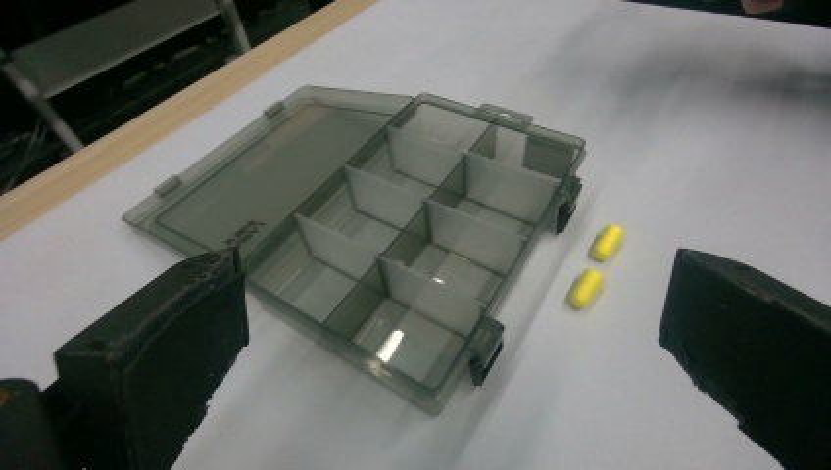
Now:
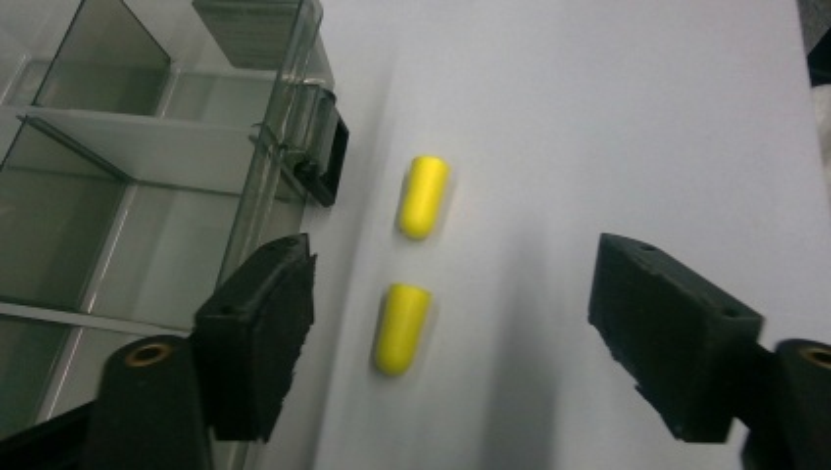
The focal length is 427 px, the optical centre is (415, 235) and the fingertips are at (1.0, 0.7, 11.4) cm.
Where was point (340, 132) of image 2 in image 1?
[575, 204]
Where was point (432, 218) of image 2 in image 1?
[610, 252]
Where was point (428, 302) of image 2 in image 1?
[602, 281]
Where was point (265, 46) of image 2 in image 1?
[546, 161]
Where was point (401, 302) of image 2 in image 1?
[589, 276]
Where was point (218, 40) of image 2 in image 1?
[525, 153]
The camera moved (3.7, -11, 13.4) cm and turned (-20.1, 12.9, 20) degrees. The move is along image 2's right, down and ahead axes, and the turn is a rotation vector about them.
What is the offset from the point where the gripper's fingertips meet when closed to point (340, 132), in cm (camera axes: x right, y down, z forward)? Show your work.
Same point in image 1: (575, 204)
Lens distortion: small
Corrected for the turn = (575, 204) rotated by (20.1, -12.9, -20) degrees = (437, 10)
Parallax in y = 10 - 132 = -122 px
Pixels from centre = 10 - 235 = -225 px
Depth = (focal length · move down - pixels from centre · move ahead) / parallax = (427 · (-11) - (-225) · 13.4) / (-122) = (-4697 - (-3015)) / (-122) = -1682 / (-122) = 13.8 cm
Right of the camera = (x - centre x) · depth / focal length = (340 - 415) · 13.8 / 427 = -2.4 cm
Down from the camera = (y - centre y) · depth / focal length = (132 - 235) · 13.8 / 427 = -3.3 cm
From the fingertips = (right, down, depth) - fingertips = (-2.4, -3.3, 13.8) - (1.0, 0.7, 11.4) = (-3.4, -4.0, 2.4) cm
If I closed now, would that point be between the fingertips? no
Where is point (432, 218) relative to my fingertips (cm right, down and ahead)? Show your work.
Same point in image 1: (610, 252)
Lens distortion: small
Corrected for the turn = (610, 252) rotated by (20.1, -12.9, -20) degrees = (482, 52)
Parallax in y = 52 - 218 = -166 px
Pixels from centre = 52 - 235 = -183 px
Depth = (focal length · move down - pixels from centre · move ahead) / parallax = (427 · (-11) - (-183) · 13.4) / (-166) = (-4697 - (-2452.2)) / (-166) = -2244.8 / (-166) = 13.5 cm
Right of the camera = (x - centre x) · depth / focal length = (432 - 415) · 13.5 / 427 = 0.5 cm
Down from the camera = (y - centre y) · depth / focal length = (218 - 235) · 13.5 / 427 = -0.5 cm
From the fingertips = (right, down, depth) - fingertips = (0.5, -0.5, 13.5) - (1.0, 0.7, 11.4) = (-0.5, -1.2, 2.1) cm
If I closed now, would that point be between the fingertips? no
